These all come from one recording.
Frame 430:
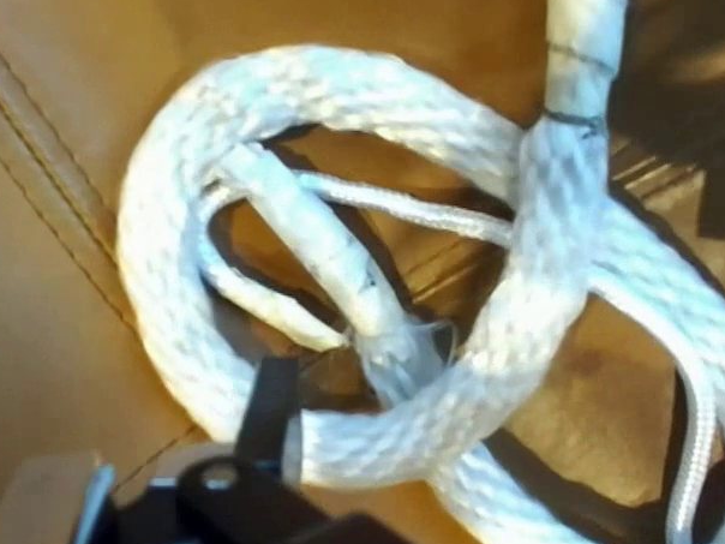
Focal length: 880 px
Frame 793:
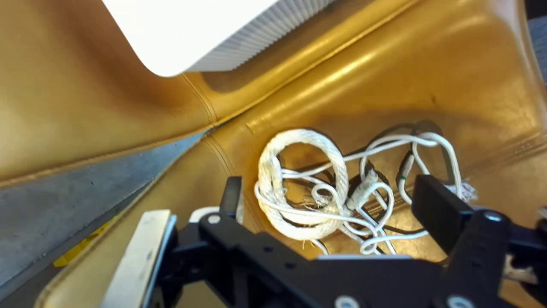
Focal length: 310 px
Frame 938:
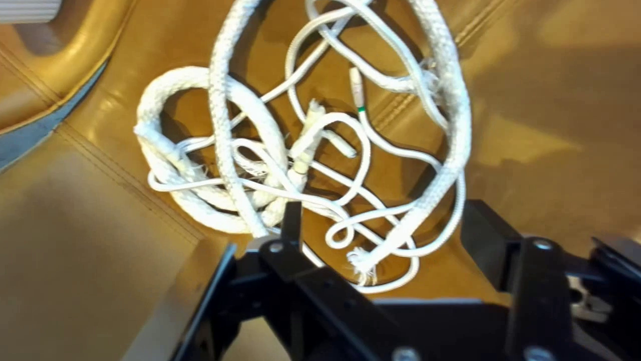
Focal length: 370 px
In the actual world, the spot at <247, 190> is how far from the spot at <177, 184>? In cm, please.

approx. 6.4 cm

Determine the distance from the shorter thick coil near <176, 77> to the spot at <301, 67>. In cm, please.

approx. 11.0 cm

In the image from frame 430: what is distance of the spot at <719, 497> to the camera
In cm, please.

approx. 21.0 cm

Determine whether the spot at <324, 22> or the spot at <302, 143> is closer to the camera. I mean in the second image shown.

the spot at <324, 22>

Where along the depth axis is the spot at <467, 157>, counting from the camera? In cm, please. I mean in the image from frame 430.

approx. 19.4 cm

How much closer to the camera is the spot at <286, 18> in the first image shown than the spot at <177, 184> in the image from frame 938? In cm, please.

13.9 cm

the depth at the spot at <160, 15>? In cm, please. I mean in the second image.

approx. 24.8 cm

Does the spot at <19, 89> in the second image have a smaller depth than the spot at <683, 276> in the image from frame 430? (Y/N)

N

